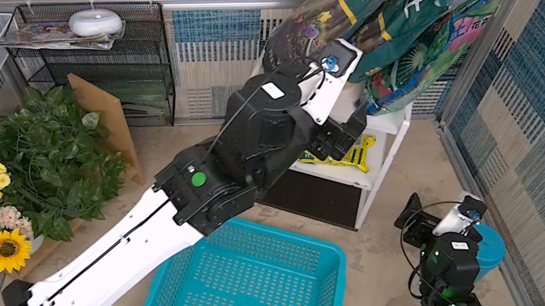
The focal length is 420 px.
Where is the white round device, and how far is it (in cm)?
(94, 22), 87.8 cm
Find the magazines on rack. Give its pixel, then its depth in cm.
(51, 34), 92.7 cm
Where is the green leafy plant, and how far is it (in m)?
(45, 146), 0.838 m
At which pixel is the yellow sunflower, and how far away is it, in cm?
(5, 251), 71.2 cm
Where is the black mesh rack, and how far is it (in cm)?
(137, 70), 112.9 cm
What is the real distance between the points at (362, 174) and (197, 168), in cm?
53.7
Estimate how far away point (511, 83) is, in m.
0.98
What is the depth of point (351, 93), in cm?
79.6
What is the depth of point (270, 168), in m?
0.45
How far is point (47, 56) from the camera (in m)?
1.06
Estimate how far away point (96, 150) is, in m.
0.90
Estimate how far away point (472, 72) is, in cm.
112.1
